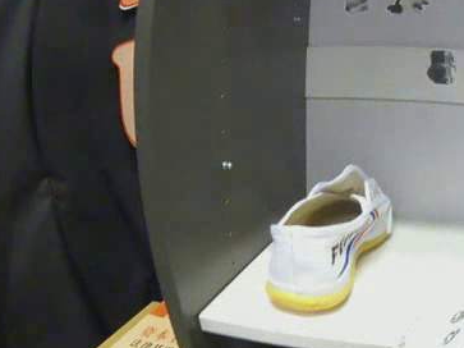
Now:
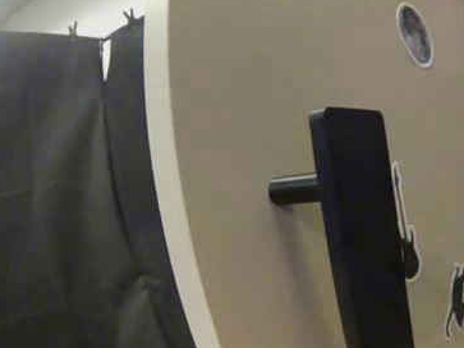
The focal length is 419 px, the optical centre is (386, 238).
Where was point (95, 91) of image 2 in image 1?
out of view
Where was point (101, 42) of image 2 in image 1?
out of view
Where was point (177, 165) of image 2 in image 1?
moved
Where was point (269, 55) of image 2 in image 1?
out of view
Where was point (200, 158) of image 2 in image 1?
moved
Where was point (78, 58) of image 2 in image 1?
out of view
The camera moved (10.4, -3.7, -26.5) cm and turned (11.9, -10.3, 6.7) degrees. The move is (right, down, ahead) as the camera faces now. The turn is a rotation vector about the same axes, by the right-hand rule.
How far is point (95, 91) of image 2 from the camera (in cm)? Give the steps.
Same point in image 1: out of view, so can't triangulate
Depth by eye ≈ 101.2 cm
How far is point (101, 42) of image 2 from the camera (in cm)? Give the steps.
Same point in image 1: out of view, so can't triangulate
Depth by eye ≈ 100.8 cm
